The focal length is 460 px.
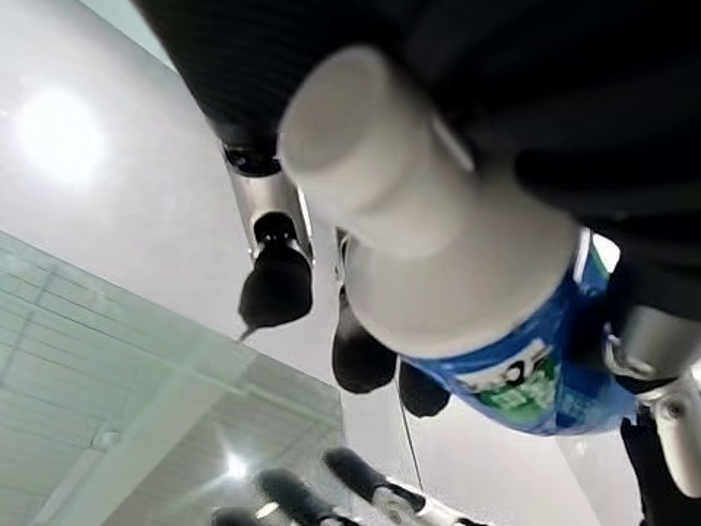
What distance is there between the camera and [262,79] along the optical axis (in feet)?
0.239

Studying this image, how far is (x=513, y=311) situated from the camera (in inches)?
3.16

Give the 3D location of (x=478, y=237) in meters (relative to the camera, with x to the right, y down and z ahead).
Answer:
(0.024, -0.005, 0.083)

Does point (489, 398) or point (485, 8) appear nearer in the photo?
point (485, 8)

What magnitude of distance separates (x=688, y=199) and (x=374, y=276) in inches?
2.27

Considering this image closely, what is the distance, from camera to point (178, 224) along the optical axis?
1013 millimetres

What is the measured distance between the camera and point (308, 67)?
2.78 inches

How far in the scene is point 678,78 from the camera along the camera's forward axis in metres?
0.043

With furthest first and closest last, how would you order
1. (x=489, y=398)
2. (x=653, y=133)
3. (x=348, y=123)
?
(x=489, y=398) > (x=348, y=123) > (x=653, y=133)

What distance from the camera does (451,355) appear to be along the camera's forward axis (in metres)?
0.086

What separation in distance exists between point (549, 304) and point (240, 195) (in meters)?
0.085

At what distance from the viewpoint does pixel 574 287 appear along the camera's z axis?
0.086 metres

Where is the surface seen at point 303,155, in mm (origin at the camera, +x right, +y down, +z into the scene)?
(-7, -17, 76)

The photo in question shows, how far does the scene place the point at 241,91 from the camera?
76mm

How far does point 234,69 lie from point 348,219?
2.9cm

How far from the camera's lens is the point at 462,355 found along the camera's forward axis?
0.086m

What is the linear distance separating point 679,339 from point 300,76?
0.079 meters

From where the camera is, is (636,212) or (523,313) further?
(523,313)

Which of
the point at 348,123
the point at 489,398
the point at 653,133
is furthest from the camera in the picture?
the point at 489,398

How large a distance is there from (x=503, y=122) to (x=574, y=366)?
66mm

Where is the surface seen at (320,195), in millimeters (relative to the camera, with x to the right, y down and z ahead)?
(-5, -11, 79)

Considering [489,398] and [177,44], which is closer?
[177,44]
